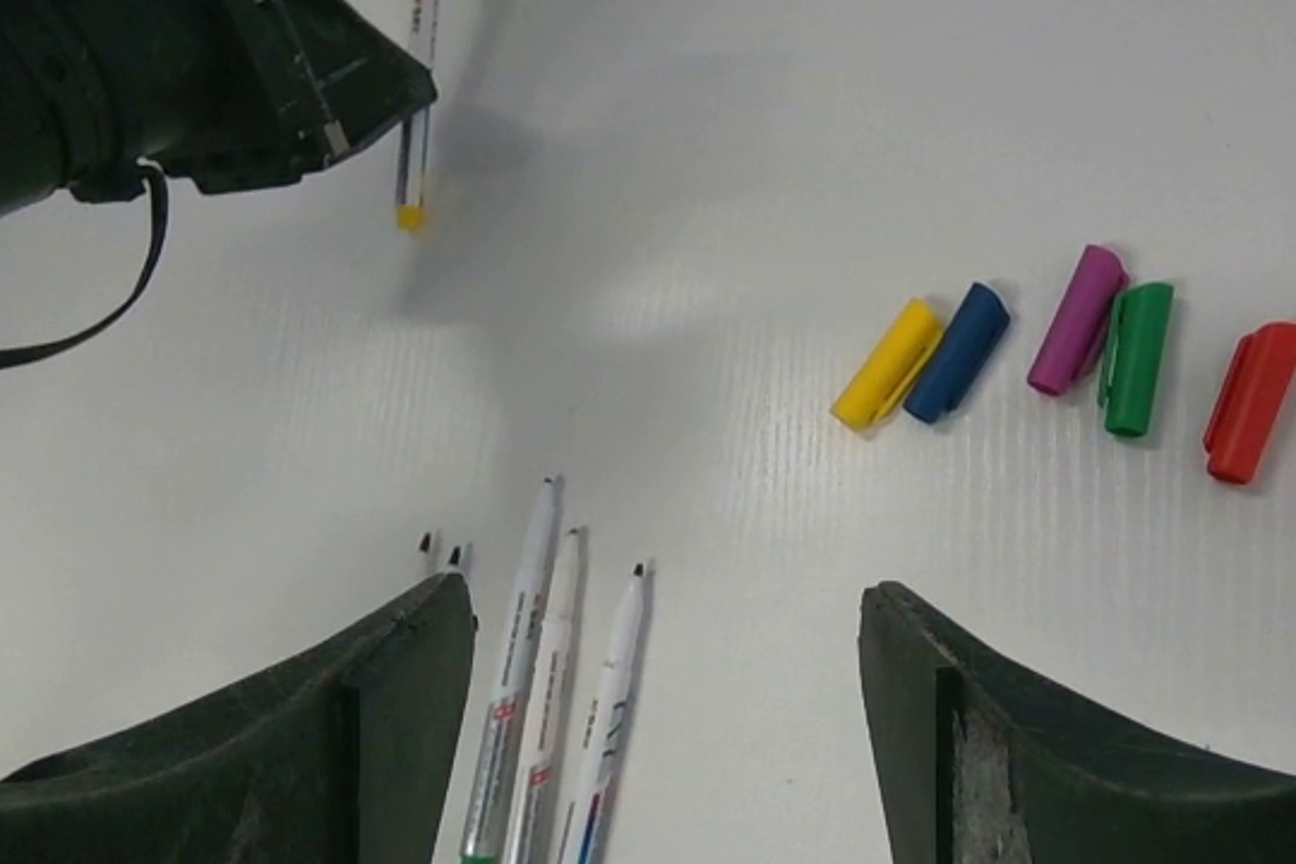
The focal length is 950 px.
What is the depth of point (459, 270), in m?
0.362
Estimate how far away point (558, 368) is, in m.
0.333
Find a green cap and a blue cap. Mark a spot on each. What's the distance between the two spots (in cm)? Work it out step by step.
Green cap: at (1141, 318), depth ≈ 24.9 cm
Blue cap: at (968, 342), depth ≈ 26.8 cm
Difference in the image plane ≈ 4.1 cm
Depth difference = 26.8 − 24.9 = 1.9 cm
Total distance = √(difference in the image plane² + depth difference²) = √(4.1² + 1.9²) = 4.5 cm
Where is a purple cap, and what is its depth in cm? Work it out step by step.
Position in the image: (1076, 337)
Edge pixels: (1050, 395), (1112, 255)
Size in the image = √((1112 − 1050)² + (395 − 255)²) = 153 px
Actual size ≈ 4.2 cm
Depth = focal length × actual size ÷ size in the image = 950 × 4.2 ÷ 153 = 26.1 cm
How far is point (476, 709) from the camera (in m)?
0.314
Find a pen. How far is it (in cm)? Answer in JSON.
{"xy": [606, 718], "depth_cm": 28.8}
